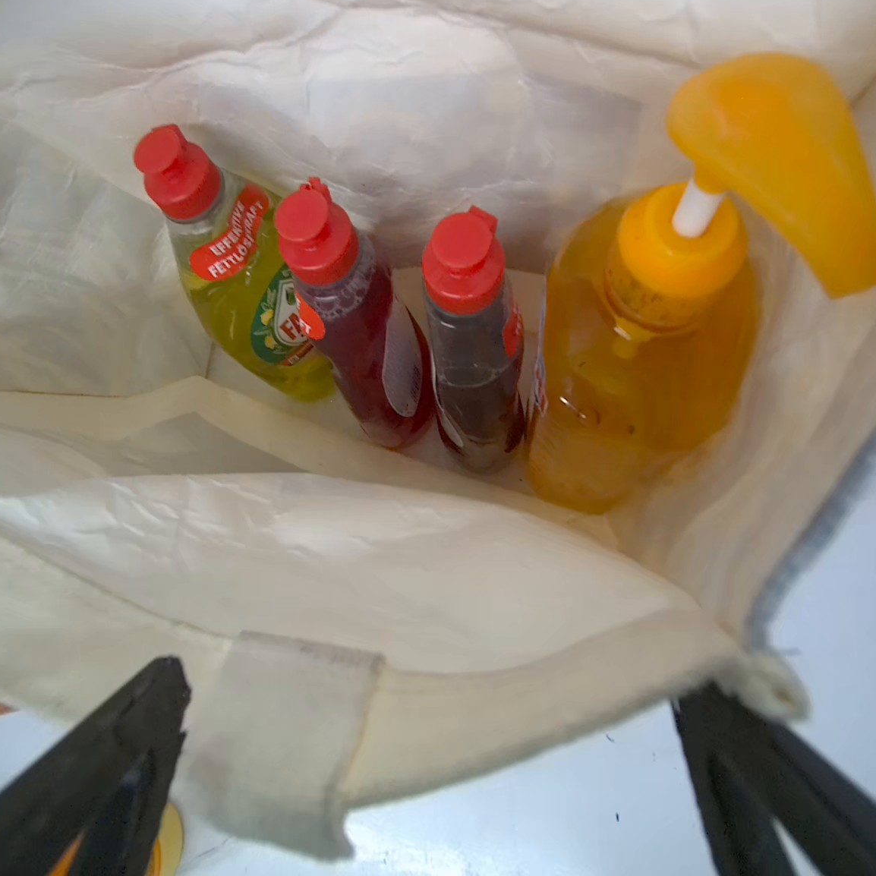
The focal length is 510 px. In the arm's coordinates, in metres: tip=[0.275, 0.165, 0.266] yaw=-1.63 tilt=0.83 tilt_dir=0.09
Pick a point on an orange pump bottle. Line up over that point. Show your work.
Orange pump bottle: pixel (639, 343)
Where the gripper would land: (491, 630)
Offset right in the image ≈ 0.060 m
Offset up in the image ≈ 0.090 m
Image right, in the arm's axes = (cos(yaw), sin(yaw)) = (cos(-1.63), sin(-1.63)) = (-0.059, -0.998)
Image up, in the arm's axes = (-sin(yaw), cos(yaw)) = (0.998, -0.059)
Move = offset right · image right + offset up · image up = 0.060 · (-0.059, -0.998) + 0.090 · (0.998, -0.059) = (0.086, -0.065) m
Goal = tip + move = (0.275, 0.165) + (0.086, -0.065) = (0.361, 0.100) m
Length of the move = √(0.086² + (-0.065)²) = 0.108 m
Lined up before the move (within 0.02 m)? 0.108 ≥ 0.02, so no
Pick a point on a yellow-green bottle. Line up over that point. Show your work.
Yellow-green bottle: pixel (244, 288)
Where the gripper would land: (491, 630)
Offset right in the image ≈ -0.113 m
Offset up in the image ≈ 0.153 m
Image right, in the arm's axes = (cos(yaw), sin(yaw)) = (cos(-1.63), sin(-1.63)) = (-0.059, -0.998)
Image up, in the arm's axes = (-sin(yaw), cos(yaw)) = (0.998, -0.059)
Move = offset right · image right + offset up · image up = -0.113 · (-0.059, -0.998) + 0.153 · (0.998, -0.059) = (0.159, 0.104) m
Goal = tip + move = (0.275, 0.165) + (0.159, 0.104) = (0.434, 0.269) m
Length of the move = √(0.159² + 0.104²) = 0.190 m
Lined up before the move (within 0.02 m)? 0.190 ≥ 0.02, so no
